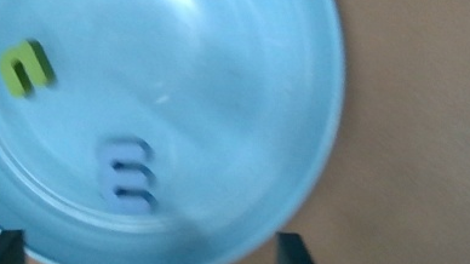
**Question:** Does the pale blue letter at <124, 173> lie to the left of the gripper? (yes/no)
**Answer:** Yes.

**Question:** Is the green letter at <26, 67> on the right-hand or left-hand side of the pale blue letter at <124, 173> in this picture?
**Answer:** Left.

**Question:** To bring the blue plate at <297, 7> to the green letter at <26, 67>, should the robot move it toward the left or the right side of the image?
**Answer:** Left.

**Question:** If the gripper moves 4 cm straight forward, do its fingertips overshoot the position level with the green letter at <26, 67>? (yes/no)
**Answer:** No.

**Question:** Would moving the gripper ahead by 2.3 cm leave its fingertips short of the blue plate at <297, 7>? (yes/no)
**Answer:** Yes.

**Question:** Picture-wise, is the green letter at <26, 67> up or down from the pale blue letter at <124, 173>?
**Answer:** Up.

